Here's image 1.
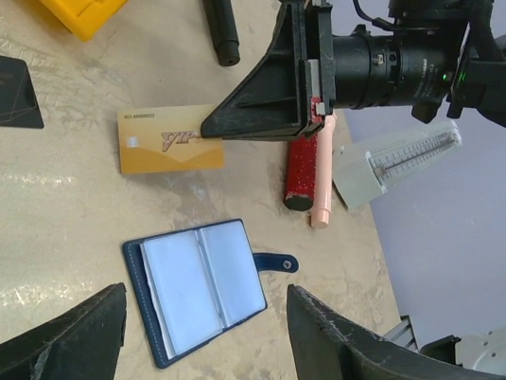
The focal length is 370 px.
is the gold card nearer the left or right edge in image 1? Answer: left
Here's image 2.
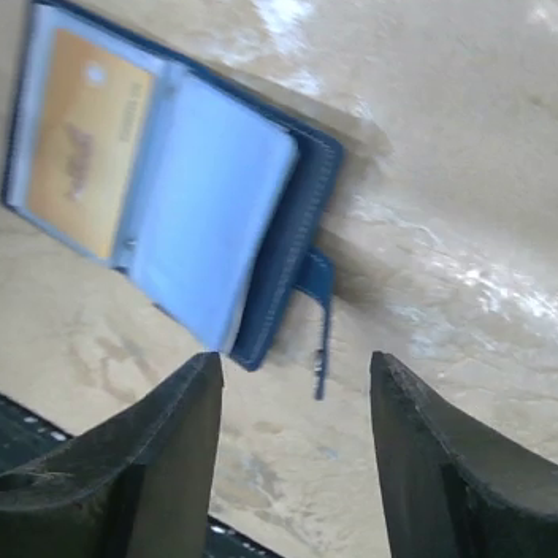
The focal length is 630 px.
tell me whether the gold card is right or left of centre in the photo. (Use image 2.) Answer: left
